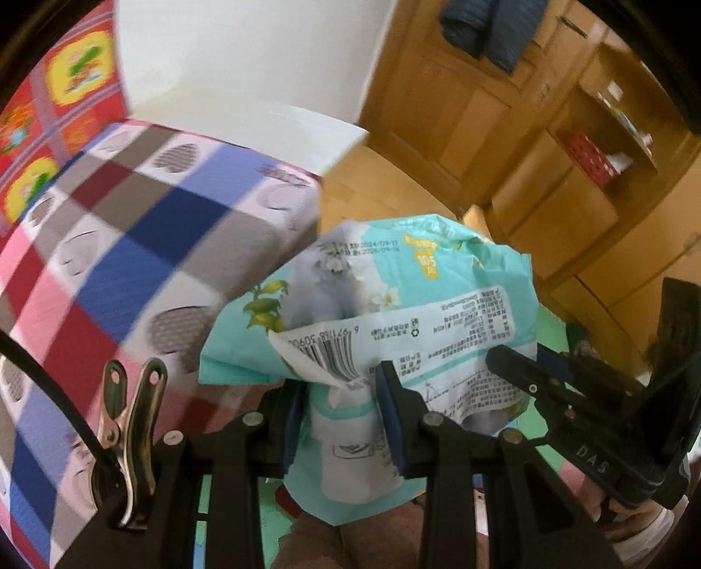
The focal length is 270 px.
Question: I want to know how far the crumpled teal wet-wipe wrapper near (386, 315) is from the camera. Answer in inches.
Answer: roughly 5 inches

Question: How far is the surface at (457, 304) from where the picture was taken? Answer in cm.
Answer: roughly 14 centimetres

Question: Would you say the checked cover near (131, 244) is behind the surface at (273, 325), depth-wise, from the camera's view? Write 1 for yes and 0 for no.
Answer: 1

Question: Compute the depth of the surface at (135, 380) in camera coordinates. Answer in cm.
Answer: roughly 14 centimetres

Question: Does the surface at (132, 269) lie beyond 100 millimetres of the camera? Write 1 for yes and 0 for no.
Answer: 1

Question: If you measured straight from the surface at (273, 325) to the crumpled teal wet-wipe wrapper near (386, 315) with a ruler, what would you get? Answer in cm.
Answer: roughly 5 centimetres

